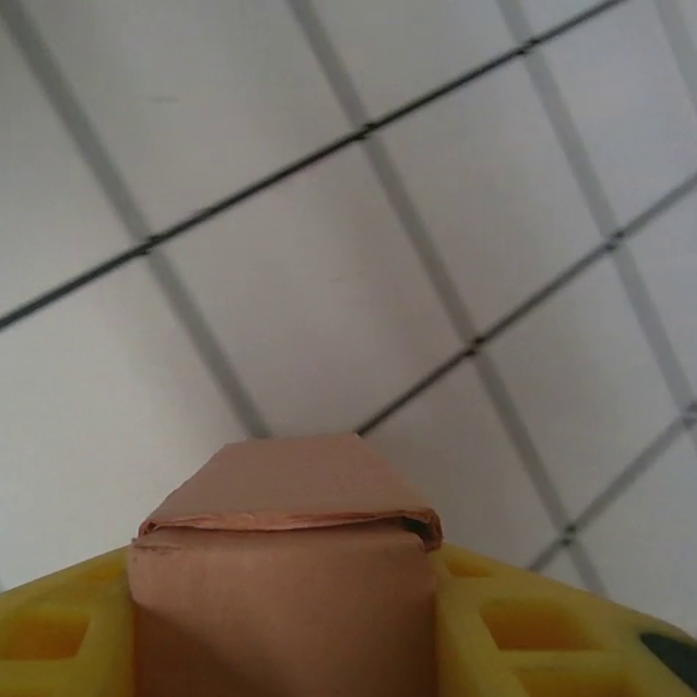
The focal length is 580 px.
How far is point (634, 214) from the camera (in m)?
0.283
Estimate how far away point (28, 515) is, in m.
0.183
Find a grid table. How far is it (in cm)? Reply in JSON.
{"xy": [286, 293], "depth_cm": 21.7}
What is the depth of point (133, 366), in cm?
19.6
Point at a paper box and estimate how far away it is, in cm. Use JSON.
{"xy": [286, 509], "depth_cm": 8.0}
